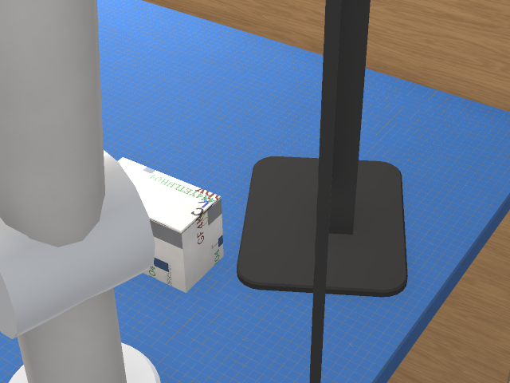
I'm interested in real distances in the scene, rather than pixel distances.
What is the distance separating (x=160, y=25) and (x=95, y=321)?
30.28 inches

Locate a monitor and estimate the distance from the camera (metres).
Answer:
[292, 197], 0.987 metres

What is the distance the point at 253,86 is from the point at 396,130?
207 millimetres

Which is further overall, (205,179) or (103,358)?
(205,179)

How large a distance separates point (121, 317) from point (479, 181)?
438 millimetres

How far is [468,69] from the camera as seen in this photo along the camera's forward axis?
1145 millimetres

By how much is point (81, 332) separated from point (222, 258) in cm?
29.2

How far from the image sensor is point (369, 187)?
1.000 m

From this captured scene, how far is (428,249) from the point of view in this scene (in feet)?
3.057

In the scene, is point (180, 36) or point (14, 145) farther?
point (180, 36)

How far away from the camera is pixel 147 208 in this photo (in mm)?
862

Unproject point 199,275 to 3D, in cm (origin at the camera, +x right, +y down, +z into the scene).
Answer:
(-5.5, 8.4, 89.4)

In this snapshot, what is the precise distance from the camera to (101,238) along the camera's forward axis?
605 mm

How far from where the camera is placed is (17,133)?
521 mm

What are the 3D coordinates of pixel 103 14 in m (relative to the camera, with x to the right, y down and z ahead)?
(-0.230, -0.269, 1.372)

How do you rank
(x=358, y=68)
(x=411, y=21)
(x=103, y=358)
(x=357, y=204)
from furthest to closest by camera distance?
(x=411, y=21), (x=357, y=204), (x=358, y=68), (x=103, y=358)

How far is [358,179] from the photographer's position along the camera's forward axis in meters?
1.012

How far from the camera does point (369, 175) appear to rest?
1.018 metres
